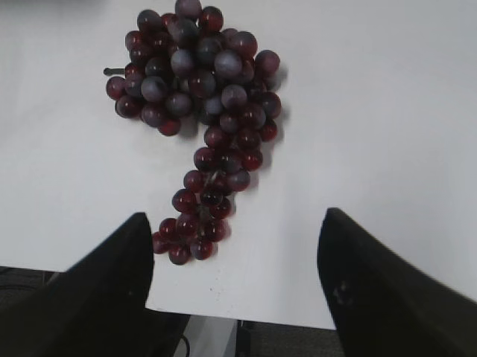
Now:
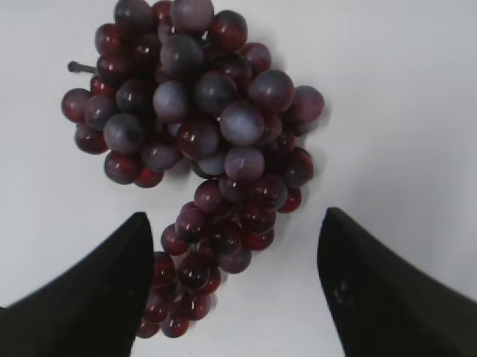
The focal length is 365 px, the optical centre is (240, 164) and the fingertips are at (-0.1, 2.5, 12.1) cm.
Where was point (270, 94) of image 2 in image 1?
[242, 45]
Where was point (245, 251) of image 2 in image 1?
[245, 172]
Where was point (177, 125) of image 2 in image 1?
[186, 80]
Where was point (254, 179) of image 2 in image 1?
[242, 105]
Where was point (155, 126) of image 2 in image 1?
[172, 86]
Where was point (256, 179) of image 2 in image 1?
[243, 105]
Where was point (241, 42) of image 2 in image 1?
[220, 24]
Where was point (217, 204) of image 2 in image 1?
[220, 139]
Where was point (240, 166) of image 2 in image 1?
[231, 95]
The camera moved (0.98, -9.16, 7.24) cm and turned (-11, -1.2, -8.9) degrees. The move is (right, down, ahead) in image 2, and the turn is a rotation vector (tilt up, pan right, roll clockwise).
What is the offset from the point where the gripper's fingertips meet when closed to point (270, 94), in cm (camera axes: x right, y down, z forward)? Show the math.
Same point in image 1: (242, 45)
Lens distortion: small
With the camera's turn undone = (242, 45) rotated by (11, 1.2, 8.9) degrees = (276, -36)
Parallax in y = -36 - 94 = -130 px
Pixels from centre = -36 - 164 = -200 px
Depth = (focal length · move down - pixels from centre · move ahead) / parallax = (365 · (-9.16) - (-200) · 7.24) / (-130) = (-3343.4 - (-1448)) / (-130) = -1895.4 / (-130) = 14.6 cm
Right of the camera = (x - centre x) · depth / focal length = (270 - 240) · 14.6 / 365 = 1.2 cm
Down from the camera = (y - centre y) · depth / focal length = (94 - 164) · 14.6 / 365 = -2.8 cm
From the fingertips = (right, down, depth) - fingertips = (1.2, -2.8, 14.6) - (-0.1, 2.5, 12.1) = (1.3, -5.3, 2.5) cm
Between the fingers? no
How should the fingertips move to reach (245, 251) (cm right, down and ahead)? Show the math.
Same point in image 1: (245, 172)
Lens distortion: small
With the camera's turn undone = (245, 172) rotated by (11, 1.2, 8.9) degrees = (257, 103)
Parallax in y = 103 - 251 = -148 px
Pixels from centre = 103 - 164 = -61 px
Depth = (focal length · move down - pixels from centre · move ahead) / parallax = (365 · (-9.16) - (-61) · 7.24) / (-148) = (-3343.4 - (-441.64)) / (-148) = -2901.76 / (-148) = 19.6 cm
Right of the camera = (x - centre x) · depth / focal length = (245 - 240) · 19.6 / 365 = 0.3 cm
Down from the camera = (y - centre y) · depth / focal length = (251 - 164) · 19.6 / 365 = 4.7 cm
From the fingertips = (right, down, depth) - fingertips = (0.3, 4.7, 19.6) - (-0.1, 2.5, 12.1) = (0.4, 2.2, 7.5) cm
Between the fingers? no
